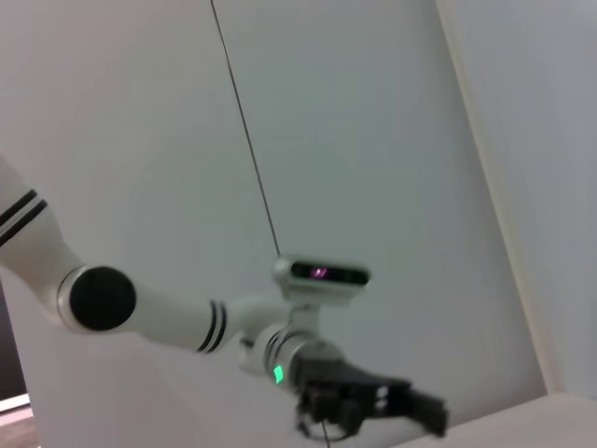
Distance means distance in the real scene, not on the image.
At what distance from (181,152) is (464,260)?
49.0 cm

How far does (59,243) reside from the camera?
1.636 ft

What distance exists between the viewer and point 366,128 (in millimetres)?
913

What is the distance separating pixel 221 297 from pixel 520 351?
510 millimetres

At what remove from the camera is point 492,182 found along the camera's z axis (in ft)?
3.080

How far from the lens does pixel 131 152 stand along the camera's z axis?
83.2 cm

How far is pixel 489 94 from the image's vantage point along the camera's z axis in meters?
0.894

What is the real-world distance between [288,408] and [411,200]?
382 mm

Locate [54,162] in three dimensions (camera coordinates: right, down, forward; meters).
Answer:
(-0.354, -0.088, 0.807)

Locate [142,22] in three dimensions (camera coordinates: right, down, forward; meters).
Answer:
(-0.240, -0.300, 0.843)

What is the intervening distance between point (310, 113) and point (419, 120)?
0.605 feet

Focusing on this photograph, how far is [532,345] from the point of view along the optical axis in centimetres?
96.0

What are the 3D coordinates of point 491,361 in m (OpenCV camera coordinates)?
(0.310, 0.227, 0.946)

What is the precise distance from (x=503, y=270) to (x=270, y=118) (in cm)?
46.4

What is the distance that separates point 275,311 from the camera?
59.6 centimetres

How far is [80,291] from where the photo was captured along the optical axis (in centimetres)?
49.1

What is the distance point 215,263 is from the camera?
84.7 cm

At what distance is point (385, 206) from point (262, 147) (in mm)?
221
